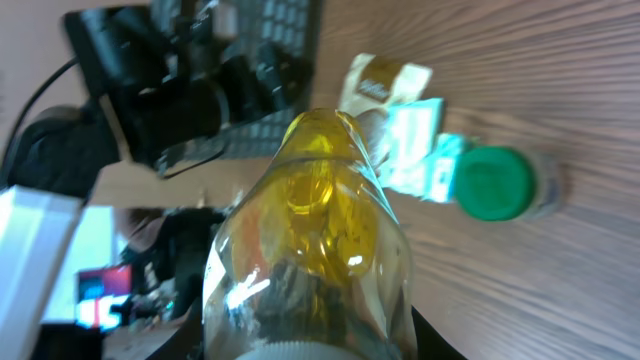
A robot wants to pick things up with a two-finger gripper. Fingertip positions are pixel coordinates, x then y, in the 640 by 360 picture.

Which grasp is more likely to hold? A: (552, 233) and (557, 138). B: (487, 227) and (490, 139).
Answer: B

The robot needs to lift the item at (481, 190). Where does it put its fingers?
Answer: [[506, 136], [506, 231]]

